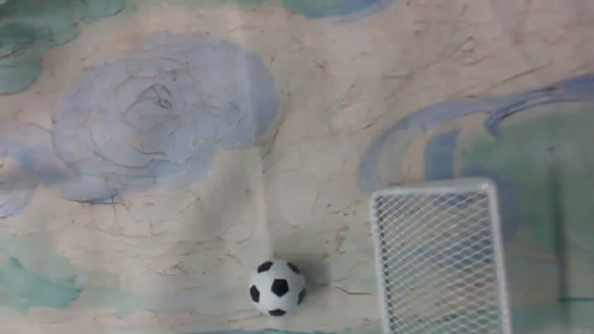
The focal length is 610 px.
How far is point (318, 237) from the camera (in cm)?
38.5
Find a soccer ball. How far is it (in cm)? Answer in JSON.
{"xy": [279, 292], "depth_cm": 35.7}
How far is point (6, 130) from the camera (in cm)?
40.1
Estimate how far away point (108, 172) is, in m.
0.396
